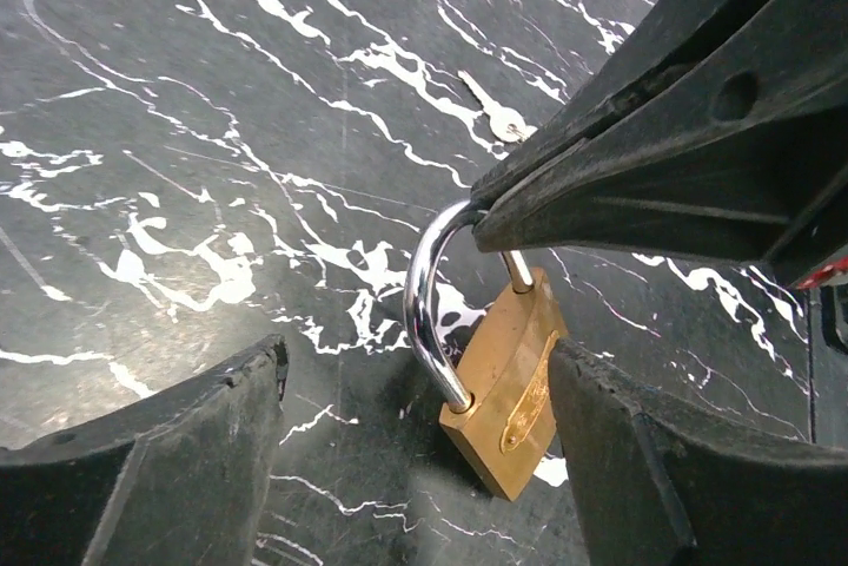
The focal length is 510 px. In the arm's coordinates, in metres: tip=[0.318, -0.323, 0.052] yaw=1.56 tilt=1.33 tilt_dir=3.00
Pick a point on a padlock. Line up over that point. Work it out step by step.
Padlock: at (496, 415)
Spot straight below the gripper: (418, 348)
Offset right in the image ≈ 0.028 m
Offset up in the image ≈ -0.017 m
Image right, in the arm's axes = (cos(yaw), sin(yaw)) = (cos(1.56), sin(1.56)) = (0.011, 1.000)
Image up, in the arm's axes = (-sin(yaw), cos(yaw)) = (-1.000, 0.011)
Move = offset right × image right + offset up × image up = 0.028 × (0.011, 1.000) + (-0.017) × (-1.000, 0.011) = (0.017, 0.028) m
Goal = tip + move = (0.318, -0.323) + (0.017, 0.028) = (0.335, -0.295) m
Distance to move = √(0.017² + 0.028²) = 0.033 m
Lined up before moving (within 0.02 m)? 0.033 ≥ 0.02, so no
